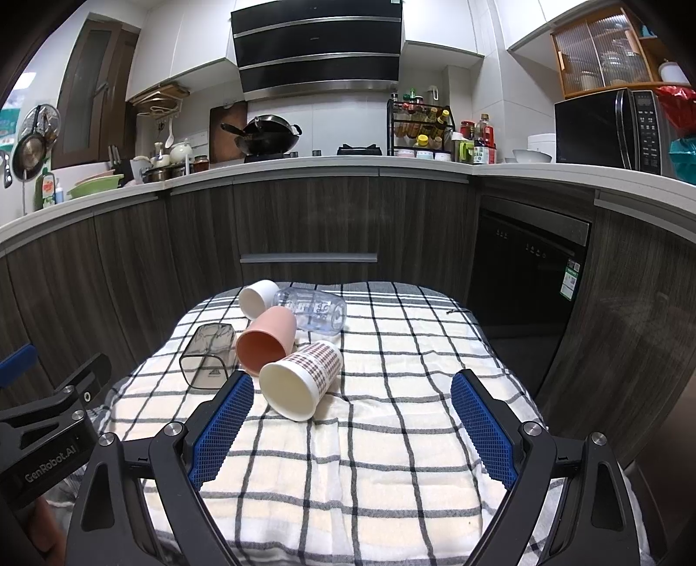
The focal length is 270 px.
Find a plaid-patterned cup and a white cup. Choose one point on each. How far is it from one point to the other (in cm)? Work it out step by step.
Plaid-patterned cup: pixel (293, 384), depth: about 26.5 cm
White cup: pixel (255, 297), depth: about 47.2 cm
Difference in the image plane: about 15.0 cm
Depth difference = 47.2 - 26.5 = 20.7 cm
Distance = sqrt(difference in the image plane^2 + depth difference^2) = sqrt(15.0^2 + 20.7^2) = 25.6 cm
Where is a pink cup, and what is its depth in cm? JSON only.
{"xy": [274, 325], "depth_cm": 35.1}
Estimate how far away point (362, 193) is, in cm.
98.9
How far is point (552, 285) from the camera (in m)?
0.52
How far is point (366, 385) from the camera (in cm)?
34.3
